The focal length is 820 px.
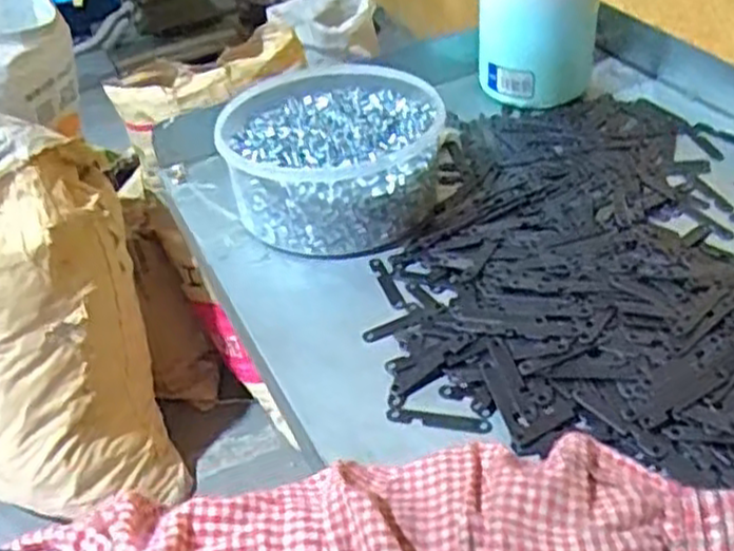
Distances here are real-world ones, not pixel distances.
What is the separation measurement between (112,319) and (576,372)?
100.6 centimetres

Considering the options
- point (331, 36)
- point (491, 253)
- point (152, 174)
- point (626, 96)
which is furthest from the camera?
point (331, 36)

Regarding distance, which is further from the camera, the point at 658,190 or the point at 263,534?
the point at 658,190

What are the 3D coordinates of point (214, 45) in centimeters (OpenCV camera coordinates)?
(-49.1, -73.8, 264.4)

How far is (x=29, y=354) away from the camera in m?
1.19

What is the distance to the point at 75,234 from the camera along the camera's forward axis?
114.6 centimetres

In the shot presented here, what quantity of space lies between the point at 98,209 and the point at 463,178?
81.2 cm

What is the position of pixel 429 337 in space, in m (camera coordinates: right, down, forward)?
(0.035, 0.034, 0.457)

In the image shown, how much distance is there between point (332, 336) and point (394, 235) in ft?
0.32

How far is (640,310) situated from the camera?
17.57 inches

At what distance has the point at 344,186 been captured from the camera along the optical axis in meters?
0.50

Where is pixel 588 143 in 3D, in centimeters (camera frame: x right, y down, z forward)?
(16.6, -9.9, 61.8)

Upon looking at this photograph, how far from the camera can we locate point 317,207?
0.51 meters

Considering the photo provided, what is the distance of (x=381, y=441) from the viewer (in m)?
0.41

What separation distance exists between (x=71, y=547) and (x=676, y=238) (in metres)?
0.39

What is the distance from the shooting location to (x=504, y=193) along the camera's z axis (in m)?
0.56

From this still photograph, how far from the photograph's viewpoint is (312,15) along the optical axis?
90.25 inches

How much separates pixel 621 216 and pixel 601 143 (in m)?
0.11

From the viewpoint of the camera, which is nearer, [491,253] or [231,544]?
[231,544]

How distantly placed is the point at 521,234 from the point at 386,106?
141 mm

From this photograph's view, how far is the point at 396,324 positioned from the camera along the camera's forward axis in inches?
18.52

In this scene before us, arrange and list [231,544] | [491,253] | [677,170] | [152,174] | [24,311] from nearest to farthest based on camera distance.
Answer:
[231,544]
[491,253]
[677,170]
[24,311]
[152,174]
